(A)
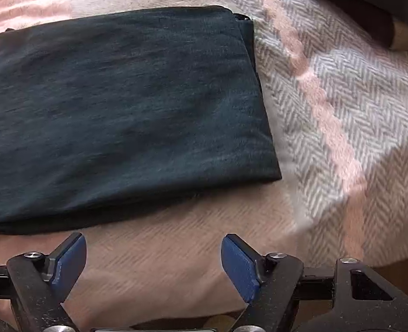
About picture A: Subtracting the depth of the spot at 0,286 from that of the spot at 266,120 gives 28 centimeters.
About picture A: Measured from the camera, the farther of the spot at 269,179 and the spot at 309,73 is the spot at 309,73.
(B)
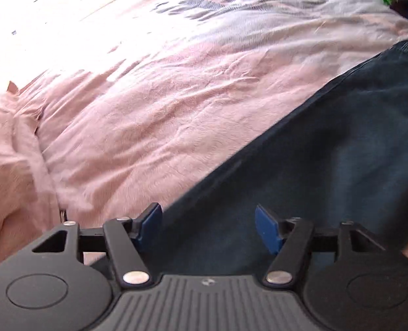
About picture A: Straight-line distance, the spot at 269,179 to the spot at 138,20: 28 centimeters.
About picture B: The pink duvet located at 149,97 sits 43 centimeters from the camera.
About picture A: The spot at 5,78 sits 40 centimeters from the camera.
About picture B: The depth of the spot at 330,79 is 34 centimeters.
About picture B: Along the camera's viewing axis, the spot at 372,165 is 22 centimeters out.
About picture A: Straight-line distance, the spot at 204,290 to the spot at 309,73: 29 centimeters.
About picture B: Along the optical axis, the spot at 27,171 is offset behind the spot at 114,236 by 17 centimeters.
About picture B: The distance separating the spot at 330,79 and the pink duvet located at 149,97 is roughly 32 centimeters.
